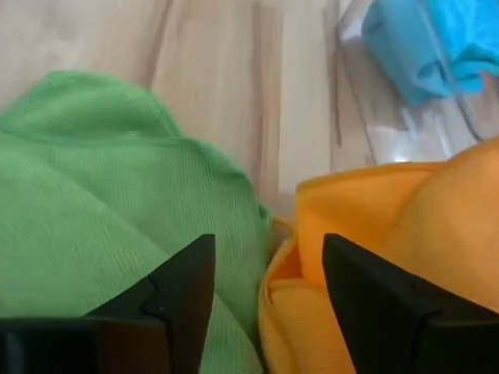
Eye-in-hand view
<question>From the middle of the image, which direction, right or left, should a sideways sweep go so that it reaches the border having never met the blue towel at column 468, row 20?</question>
<answer>left</answer>
<question>To move the cloth at column 468, row 218 toward the middle of the image, do I slide it right or left?</question>
<answer>left</answer>
